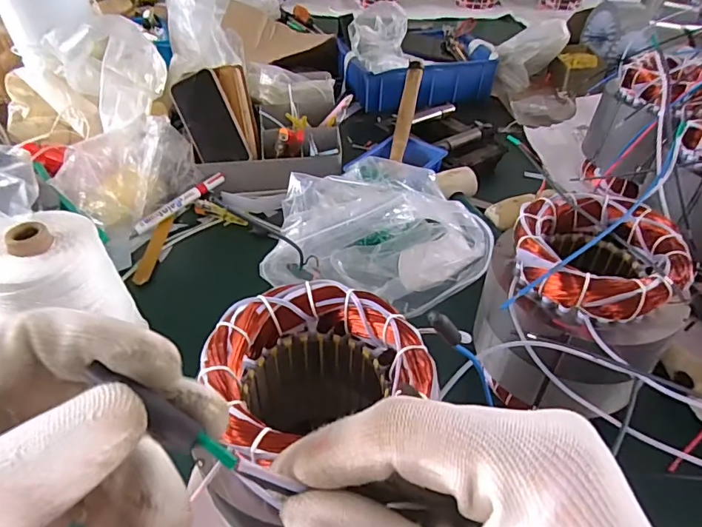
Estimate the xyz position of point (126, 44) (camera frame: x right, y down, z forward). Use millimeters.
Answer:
(-323, -316, 692)

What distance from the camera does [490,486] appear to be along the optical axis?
0.401 ft

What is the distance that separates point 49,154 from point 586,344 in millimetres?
724

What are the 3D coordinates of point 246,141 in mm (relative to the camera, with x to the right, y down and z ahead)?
(-156, -184, 720)

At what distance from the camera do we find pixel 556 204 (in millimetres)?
426

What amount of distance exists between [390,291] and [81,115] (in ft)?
1.745

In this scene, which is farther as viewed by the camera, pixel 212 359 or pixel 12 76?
pixel 12 76

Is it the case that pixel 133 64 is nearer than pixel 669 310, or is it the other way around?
pixel 669 310

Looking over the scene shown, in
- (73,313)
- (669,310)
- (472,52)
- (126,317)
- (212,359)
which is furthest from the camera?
(472,52)

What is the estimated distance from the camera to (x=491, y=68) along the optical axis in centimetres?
100.1

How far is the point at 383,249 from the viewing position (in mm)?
576

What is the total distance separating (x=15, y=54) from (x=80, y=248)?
569 millimetres

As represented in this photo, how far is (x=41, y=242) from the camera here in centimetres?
40.6

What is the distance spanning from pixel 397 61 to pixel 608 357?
0.776 metres

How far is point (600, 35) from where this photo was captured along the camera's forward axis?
116.3cm

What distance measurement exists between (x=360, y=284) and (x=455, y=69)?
1.972 feet

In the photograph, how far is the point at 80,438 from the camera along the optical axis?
0.394 feet

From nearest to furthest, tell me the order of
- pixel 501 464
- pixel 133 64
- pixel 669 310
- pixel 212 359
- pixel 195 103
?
pixel 501 464
pixel 212 359
pixel 669 310
pixel 133 64
pixel 195 103

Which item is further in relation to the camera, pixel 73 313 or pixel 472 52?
pixel 472 52

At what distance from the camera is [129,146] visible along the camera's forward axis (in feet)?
2.176

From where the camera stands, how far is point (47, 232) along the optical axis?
41.2cm

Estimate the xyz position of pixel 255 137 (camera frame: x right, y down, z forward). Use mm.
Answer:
(-145, -192, 730)

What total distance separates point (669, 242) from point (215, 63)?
650mm
